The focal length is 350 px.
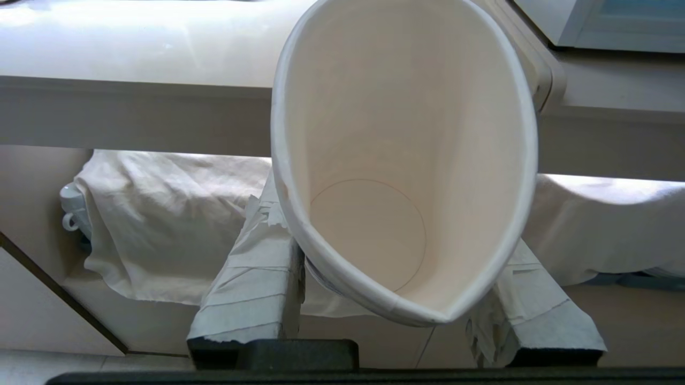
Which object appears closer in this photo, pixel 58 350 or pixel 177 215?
pixel 177 215

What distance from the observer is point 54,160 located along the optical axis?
70.2 cm

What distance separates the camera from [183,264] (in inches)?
29.72

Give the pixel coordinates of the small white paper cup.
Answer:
(406,160)

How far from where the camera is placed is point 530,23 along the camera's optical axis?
19.61 inches

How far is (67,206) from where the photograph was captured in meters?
0.701

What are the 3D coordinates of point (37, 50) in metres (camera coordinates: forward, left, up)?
(0.424, 0.378, 0.175)

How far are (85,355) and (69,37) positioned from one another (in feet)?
3.207

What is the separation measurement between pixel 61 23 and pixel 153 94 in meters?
0.256

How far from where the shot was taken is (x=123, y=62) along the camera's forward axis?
40.4 centimetres

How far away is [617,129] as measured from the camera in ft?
1.252

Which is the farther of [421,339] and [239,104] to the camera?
[421,339]

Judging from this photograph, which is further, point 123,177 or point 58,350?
point 58,350

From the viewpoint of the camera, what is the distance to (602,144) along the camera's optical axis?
397mm

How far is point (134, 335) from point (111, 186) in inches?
17.86

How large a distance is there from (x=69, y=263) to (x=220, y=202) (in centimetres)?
38.7

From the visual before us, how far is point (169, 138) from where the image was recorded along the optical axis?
0.431 m

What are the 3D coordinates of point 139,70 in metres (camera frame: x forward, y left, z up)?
(0.391, 0.232, 0.138)
